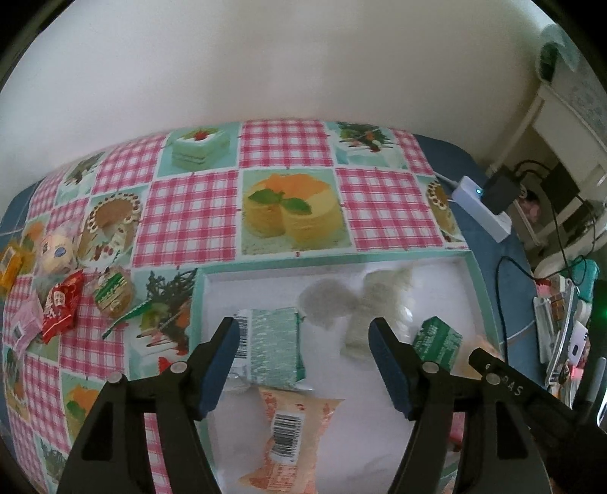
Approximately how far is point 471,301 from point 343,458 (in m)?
0.213

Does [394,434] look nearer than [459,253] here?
Yes

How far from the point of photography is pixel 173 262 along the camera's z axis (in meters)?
0.210

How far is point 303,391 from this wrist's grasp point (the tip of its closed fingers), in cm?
7.9

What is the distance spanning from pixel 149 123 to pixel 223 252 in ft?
0.960

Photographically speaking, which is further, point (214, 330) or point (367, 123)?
point (367, 123)

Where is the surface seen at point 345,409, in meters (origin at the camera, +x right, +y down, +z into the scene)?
(0.036, 0.125, 0.165)

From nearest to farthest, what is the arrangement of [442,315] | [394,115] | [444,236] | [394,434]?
1. [394,434]
2. [442,315]
3. [444,236]
4. [394,115]

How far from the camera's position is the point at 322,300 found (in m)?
0.207

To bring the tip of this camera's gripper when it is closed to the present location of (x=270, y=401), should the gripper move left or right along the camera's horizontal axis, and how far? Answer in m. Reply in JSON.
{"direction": "left", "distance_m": 0.022}

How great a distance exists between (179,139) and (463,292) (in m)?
0.426

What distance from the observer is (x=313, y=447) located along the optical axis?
0.386ft

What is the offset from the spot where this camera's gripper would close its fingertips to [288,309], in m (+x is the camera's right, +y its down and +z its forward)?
(-0.010, 0.003, 0.046)

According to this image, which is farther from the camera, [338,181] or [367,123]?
[367,123]

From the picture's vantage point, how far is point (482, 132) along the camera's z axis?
0.337 metres

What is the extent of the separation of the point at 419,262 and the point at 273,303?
0.503ft

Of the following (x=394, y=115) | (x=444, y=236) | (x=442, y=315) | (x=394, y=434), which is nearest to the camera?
(x=394, y=434)

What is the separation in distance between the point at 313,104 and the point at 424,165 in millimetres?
201

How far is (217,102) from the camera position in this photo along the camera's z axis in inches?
11.14

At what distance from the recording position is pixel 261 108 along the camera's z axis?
30.7 cm

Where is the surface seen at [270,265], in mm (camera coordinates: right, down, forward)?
(-27, 4, 195)

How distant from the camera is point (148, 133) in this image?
29.6 centimetres

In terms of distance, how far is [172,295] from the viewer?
0.644 ft

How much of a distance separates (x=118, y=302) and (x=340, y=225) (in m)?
0.243

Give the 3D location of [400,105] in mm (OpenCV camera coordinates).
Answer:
(168, -267, 310)

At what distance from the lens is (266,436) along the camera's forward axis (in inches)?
5.88

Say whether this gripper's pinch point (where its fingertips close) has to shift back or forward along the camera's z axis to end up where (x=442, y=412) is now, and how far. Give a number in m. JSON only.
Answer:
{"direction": "back", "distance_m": 0.081}
